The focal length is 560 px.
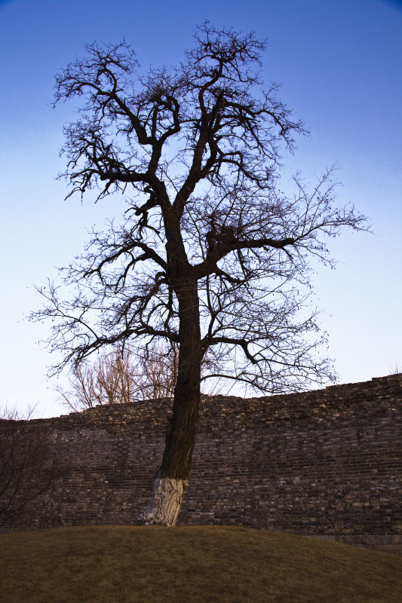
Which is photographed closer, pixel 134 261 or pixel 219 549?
pixel 219 549

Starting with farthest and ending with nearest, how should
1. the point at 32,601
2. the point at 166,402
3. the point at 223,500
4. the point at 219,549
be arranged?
the point at 166,402, the point at 223,500, the point at 219,549, the point at 32,601

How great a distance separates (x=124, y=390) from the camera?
1266 inches

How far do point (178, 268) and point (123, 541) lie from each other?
18.1 feet

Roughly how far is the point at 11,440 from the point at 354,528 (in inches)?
497

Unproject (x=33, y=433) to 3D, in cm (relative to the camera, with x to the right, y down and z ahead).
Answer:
(-577, 454, 1927)

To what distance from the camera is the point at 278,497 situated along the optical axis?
42.9 ft

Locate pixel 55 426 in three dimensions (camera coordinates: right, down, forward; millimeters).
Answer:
(-4956, 4275, 19031)

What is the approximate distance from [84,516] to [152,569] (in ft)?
31.4

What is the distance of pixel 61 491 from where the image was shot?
1747cm

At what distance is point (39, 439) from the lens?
19.0 m

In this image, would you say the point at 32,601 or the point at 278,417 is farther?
the point at 278,417

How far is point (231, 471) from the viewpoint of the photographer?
1430 centimetres

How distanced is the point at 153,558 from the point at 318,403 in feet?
21.9

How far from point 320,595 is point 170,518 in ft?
12.9

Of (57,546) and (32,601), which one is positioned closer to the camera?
(32,601)

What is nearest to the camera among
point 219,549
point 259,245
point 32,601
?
point 32,601

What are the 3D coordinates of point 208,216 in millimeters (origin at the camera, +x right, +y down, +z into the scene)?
(143, -1613, 10625)

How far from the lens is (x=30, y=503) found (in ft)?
59.2

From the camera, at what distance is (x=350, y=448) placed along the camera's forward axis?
1262cm

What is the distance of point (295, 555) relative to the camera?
8.37 m

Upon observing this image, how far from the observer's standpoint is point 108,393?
1281 inches

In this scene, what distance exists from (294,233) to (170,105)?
14.1 ft
